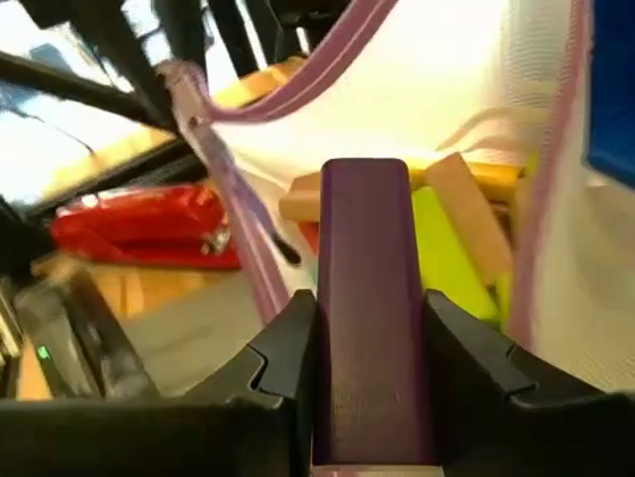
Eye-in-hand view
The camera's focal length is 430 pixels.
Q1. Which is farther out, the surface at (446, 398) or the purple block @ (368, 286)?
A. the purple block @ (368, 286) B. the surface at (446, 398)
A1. A

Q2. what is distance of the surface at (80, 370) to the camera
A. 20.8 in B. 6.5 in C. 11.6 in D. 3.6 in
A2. C

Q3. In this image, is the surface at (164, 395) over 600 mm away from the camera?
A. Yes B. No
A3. B

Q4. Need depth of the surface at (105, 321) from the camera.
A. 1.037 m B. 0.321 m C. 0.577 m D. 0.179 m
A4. B

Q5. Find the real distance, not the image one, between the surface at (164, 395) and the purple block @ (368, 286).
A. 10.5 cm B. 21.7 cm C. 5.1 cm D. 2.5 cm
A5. B

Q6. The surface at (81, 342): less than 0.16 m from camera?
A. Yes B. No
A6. B

